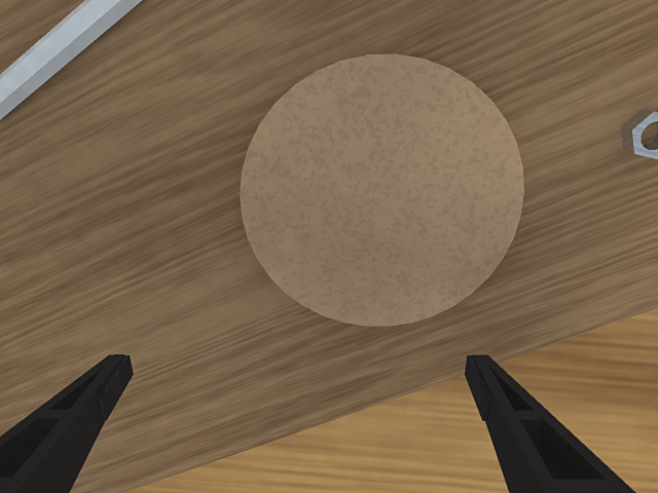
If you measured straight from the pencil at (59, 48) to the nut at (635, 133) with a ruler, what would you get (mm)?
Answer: 170 mm
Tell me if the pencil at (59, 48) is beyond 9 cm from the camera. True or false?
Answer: true
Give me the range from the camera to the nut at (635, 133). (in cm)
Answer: 14.7 cm
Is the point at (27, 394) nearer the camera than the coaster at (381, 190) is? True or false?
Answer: false
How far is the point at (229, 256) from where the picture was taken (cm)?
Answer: 17.5 cm
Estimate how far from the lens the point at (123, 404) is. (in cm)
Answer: 20.1 cm
